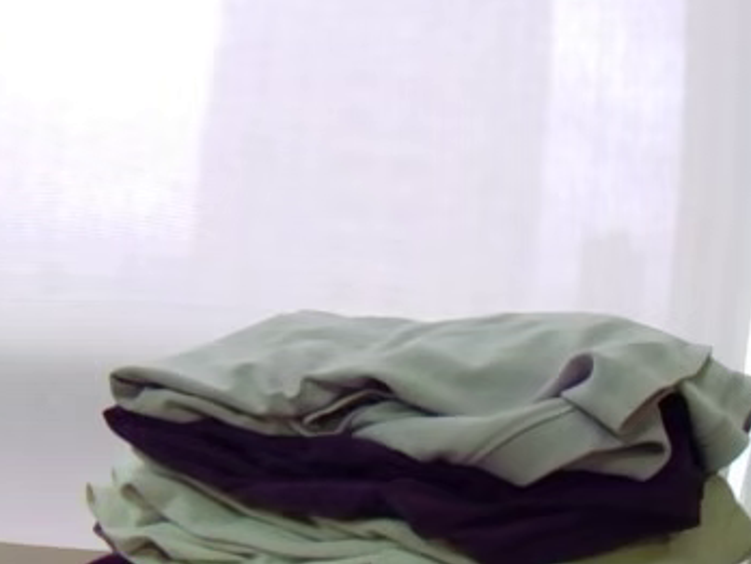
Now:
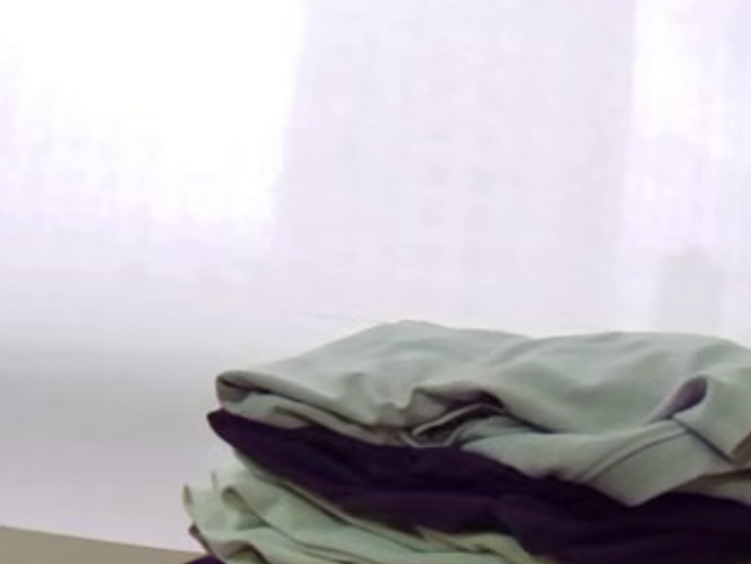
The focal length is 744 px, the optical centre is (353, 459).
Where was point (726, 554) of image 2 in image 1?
[623, 531]
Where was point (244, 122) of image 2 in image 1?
[144, 118]
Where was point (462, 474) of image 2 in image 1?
[354, 461]
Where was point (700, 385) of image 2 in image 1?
[585, 362]
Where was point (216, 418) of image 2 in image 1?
[112, 414]
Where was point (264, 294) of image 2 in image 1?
[166, 290]
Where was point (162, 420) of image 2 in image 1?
[72, 421]
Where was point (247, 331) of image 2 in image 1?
[159, 328]
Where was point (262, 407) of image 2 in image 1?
[155, 402]
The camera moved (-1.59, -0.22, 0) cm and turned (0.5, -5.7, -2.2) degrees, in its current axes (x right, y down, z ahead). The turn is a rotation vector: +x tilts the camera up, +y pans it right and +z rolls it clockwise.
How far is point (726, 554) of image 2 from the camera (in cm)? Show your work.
Same point in image 1: (623, 531)
Lens distortion: too large to triangulate
Depth by eye ≈ 26.1 cm
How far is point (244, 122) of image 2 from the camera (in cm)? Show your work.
Same point in image 1: (144, 118)
Lens distortion: too large to triangulate
Depth by eye ≈ 56.0 cm
